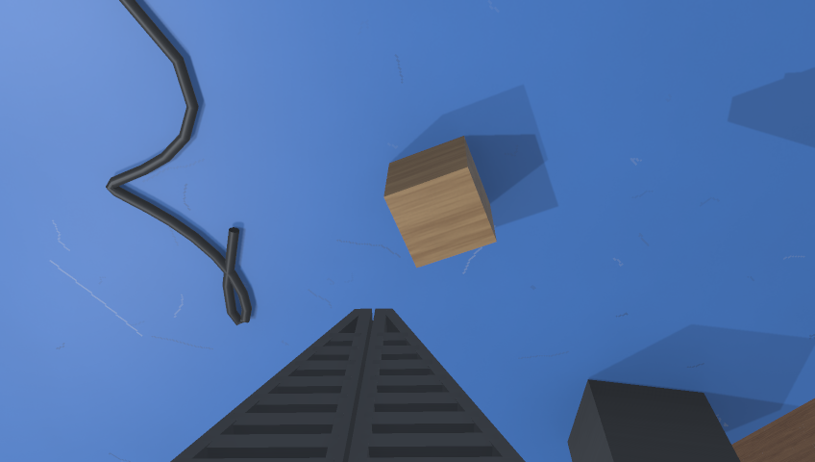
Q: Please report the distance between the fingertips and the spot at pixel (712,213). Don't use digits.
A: Seventeen centimetres
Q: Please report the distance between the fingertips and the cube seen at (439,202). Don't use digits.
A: Nine centimetres
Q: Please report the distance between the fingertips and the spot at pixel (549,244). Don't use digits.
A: Fourteen centimetres
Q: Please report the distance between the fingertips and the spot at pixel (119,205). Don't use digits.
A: Seventeen centimetres
